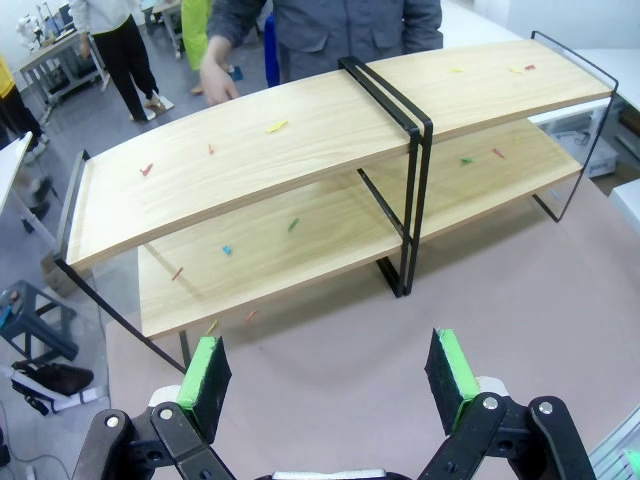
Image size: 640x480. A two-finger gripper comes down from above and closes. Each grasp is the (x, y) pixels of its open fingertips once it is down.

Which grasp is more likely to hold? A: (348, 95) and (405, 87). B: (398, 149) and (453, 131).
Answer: A

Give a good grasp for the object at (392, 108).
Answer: [[360, 108], [411, 94]]

